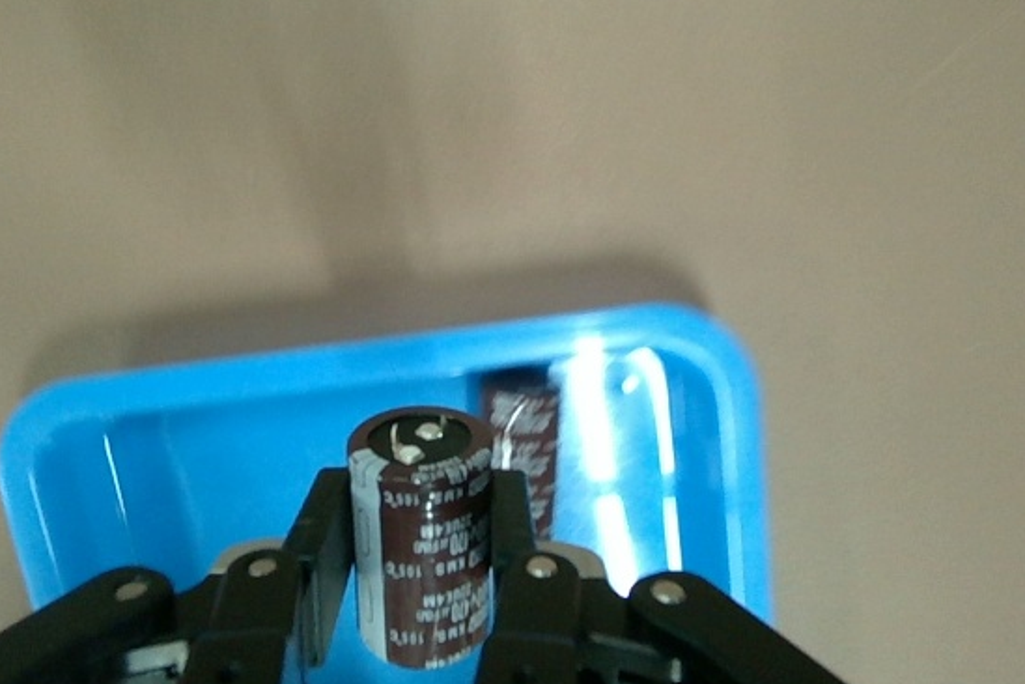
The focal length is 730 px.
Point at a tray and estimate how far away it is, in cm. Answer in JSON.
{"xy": [142, 462], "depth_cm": 27.4}
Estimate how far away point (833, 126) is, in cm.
25.0
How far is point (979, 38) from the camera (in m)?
0.243
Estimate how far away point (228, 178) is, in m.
0.256
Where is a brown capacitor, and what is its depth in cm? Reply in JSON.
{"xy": [424, 555], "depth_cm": 14.1}
